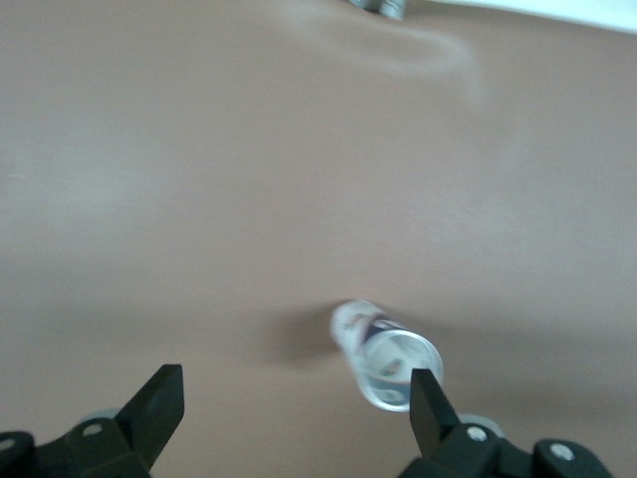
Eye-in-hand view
The estimated depth of the spot at (59, 289) from the camera is 51.9 cm.
From the lens, the spot at (520, 400) is about 58.5 cm away.
The image puts the spot at (620, 371) at a depth of 60.2 cm.
Looking at the spot at (575, 199) and the spot at (36, 203), the camera sits closer to the spot at (36, 203).
The spot at (166, 21) sits 52.9 cm from the camera.
A string stretched from the spot at (520, 400) to the spot at (36, 203) would measure 75.2 cm.
The z-distance from the camera to the spot at (197, 155) is 53.5 cm.
